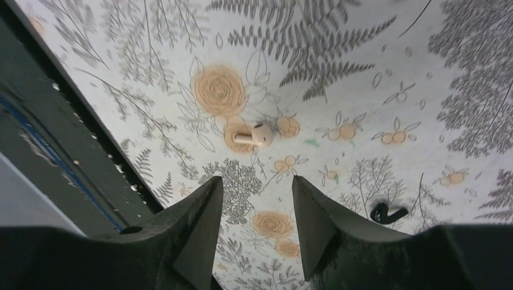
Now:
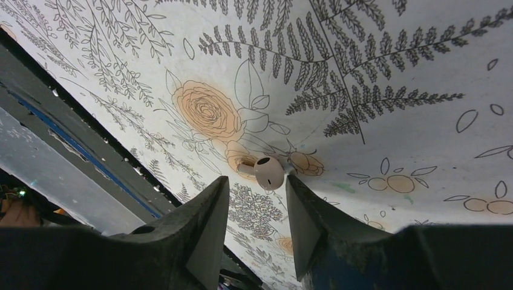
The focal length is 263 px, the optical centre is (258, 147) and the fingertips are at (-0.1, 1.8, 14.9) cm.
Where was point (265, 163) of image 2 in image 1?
[259, 127]
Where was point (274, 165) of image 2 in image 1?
[265, 131]
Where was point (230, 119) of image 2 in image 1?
[236, 95]
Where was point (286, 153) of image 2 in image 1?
[274, 119]
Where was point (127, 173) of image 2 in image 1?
[103, 175]
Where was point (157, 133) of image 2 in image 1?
[162, 118]
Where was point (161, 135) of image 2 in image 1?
[166, 118]
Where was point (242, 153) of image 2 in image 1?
[239, 124]
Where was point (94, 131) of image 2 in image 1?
[84, 126]
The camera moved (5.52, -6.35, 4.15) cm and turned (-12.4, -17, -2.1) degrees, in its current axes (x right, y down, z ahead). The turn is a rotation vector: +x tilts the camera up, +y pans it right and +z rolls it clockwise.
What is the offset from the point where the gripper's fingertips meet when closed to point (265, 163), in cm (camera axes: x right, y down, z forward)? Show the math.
Match in image 1: (259, 127)
Lens distortion: small
Without the rotation = (259, 127) rotated by (12.4, 17, 2.1) degrees = (344, 67)
Shift in y = 67 - 163 = -96 px
Pixels from centre = 67 - 147 = -80 px
Depth = (focal length * move down - pixels from centre * move ahead) / shift = (263 * (-6.35) - (-80) * 4.15) / (-96) = (-1670.05 - (-332)) / (-96) = -1338.05 / (-96) = 13.9 cm
Right of the camera = (x - centre x) * depth / focal length = (265 - 258) * 13.9 / 263 = 0.4 cm
Down from the camera = (y - centre y) * depth / focal length = (163 - 147) * 13.9 / 263 = 0.8 cm
Offset = (right, down, depth) - fingertips = (0.4, 0.8, 13.9) - (-0.1, 1.8, 14.9) = (0.5, -1.0, -1.0) cm
Is that point where the fingertips would close? maybe
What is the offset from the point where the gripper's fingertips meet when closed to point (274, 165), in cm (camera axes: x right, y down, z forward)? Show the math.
Match in image 1: (265, 131)
Lens distortion: small
Without the rotation = (265, 131) rotated by (12.4, 17, 2.1) degrees = (350, 71)
Shift in y = 71 - 165 = -94 px
Pixels from centre = 71 - 147 = -76 px
Depth = (focal length * move down - pixels from centre * move ahead) / shift = (263 * (-6.35) - (-76) * 4.15) / (-94) = (-1670.05 - (-315.4)) / (-94) = -1354.65 / (-94) = 14.4 cm
Right of the camera = (x - centre x) * depth / focal length = (274 - 258) * 14.4 / 263 = 0.9 cm
Down from the camera = (y - centre y) * depth / focal length = (165 - 147) * 14.4 / 263 = 1.0 cm
Offset = (right, down, depth) - fingertips = (0.9, 1.0, 14.4) - (-0.1, 1.8, 14.9) = (1.0, -0.8, -0.5) cm
Is that point where the fingertips would close? yes
